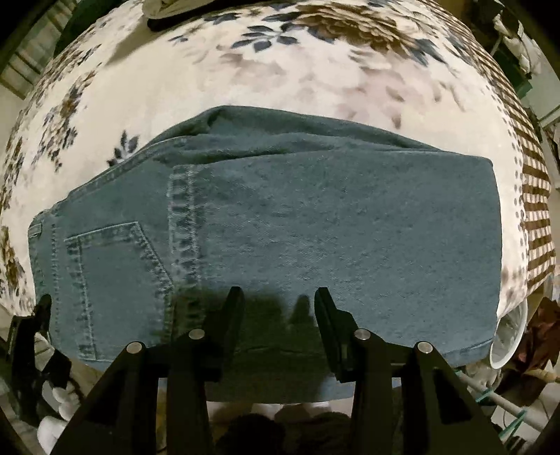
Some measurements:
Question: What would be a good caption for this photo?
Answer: Folded dark denim on a floral cloth beneath a black gripper.

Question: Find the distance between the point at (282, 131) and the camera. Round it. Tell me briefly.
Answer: Measured from the camera, the point at (282, 131) is 16 centimeters away.

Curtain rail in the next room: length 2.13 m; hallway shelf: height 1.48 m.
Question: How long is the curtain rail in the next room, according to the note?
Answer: 2.13 m

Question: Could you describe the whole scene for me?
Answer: A dark, faded denim garment lies folded across a pale cloth printed with brown and dark flowers and leaves. A patterned brown border runs along the right side of the cloth. Black gripper fingers come in from the bottom of the view, over the denim.

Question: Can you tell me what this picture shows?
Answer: It shows a dark blue-grey denim garment laid on a pale floral cloth, with black gripper fingers reaching in from the bottom edge.

